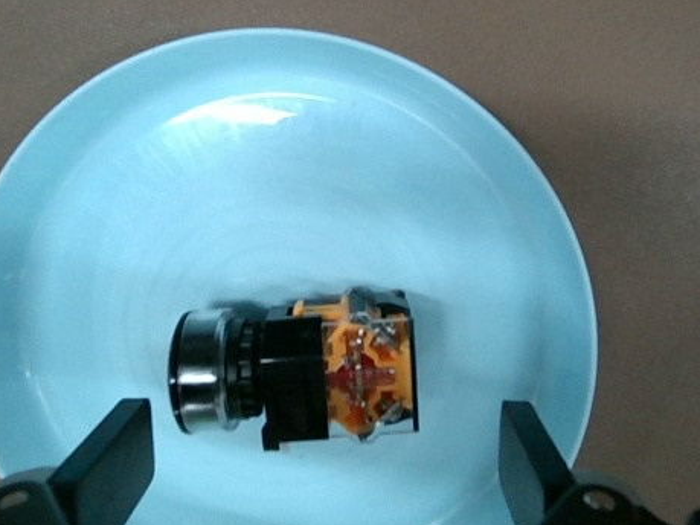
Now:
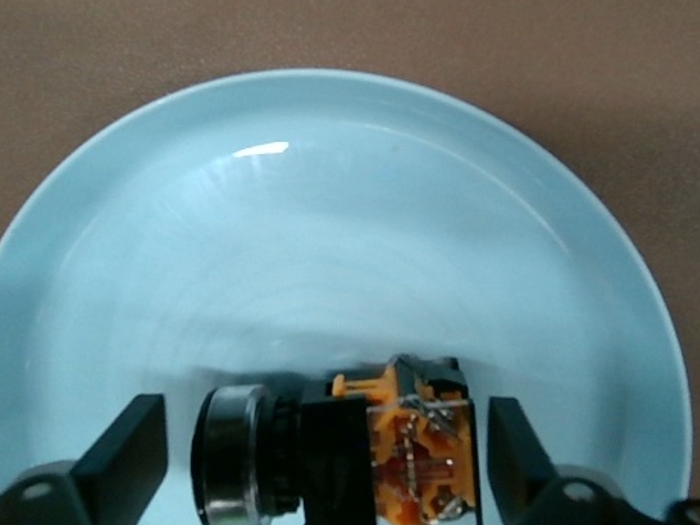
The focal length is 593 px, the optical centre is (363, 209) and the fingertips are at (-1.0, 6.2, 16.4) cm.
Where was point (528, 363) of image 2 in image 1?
[464, 298]
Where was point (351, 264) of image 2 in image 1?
[314, 206]
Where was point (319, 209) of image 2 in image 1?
[287, 158]
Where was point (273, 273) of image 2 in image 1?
[244, 212]
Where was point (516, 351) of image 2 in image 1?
[455, 288]
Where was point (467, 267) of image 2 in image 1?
[415, 211]
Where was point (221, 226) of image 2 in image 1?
[199, 170]
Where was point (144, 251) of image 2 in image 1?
[127, 190]
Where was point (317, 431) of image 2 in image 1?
[278, 347]
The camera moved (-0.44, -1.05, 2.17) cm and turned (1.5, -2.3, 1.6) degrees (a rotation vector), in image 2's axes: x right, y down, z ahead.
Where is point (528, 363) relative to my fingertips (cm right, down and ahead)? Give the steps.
Same point in image 1: (464, 298)
Lens distortion: small
Without the rotation = (464, 298) rotated by (-1.5, 2.3, -1.6) degrees = (492, 311)
Shift in y = 311 - 363 = -52 px
Pixels from centre = 311 - 209 = 102 px
Depth = (focal length * move down - pixels from centre * move ahead) / shift = (593 * (-1.05) - 102 * 2.17) / (-52) = (-622.65 - 221.34) / (-52) = -843.99 / (-52) = 16.2 cm
Right of the camera = (x - centre x) * depth / focal length = (528 - 363) * 16.2 / 593 = 4.5 cm
Down from the camera = (y - centre y) * depth / focal length = (363 - 209) * 16.2 / 593 = 4.2 cm
Offset = (right, down, depth) - fingertips = (4.5, 4.2, 16.2) - (-1.0, 6.2, 16.4) = (5.5, -2.0, -0.2) cm
Between the fingers? no
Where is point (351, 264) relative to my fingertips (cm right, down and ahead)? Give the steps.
Same point in image 1: (314, 206)
Lens distortion: small
Without the rotation = (314, 206) rotated by (-1.5, 2.3, -1.6) degrees = (338, 223)
Shift in y = 223 - 264 = -41 px
Pixels from centre = 223 - 209 = 14 px
Depth = (focal length * move down - pixels from centre * move ahead) / shift = (593 * (-1.05) - 14 * 2.17) / (-41) = (-622.65 - 30.38) / (-41) = -653.03 / (-41) = 15.9 cm
Right of the camera = (x - centre x) * depth / focal length = (351 - 363) * 15.9 / 593 = -0.3 cm
Down from the camera = (y - centre y) * depth / focal length = (264 - 209) * 15.9 / 593 = 1.5 cm
Offset = (right, down, depth) - fingertips = (-0.3, 1.5, 15.9) - (-1.0, 6.2, 16.4) = (0.7, -4.7, -0.5) cm
Between the fingers? no
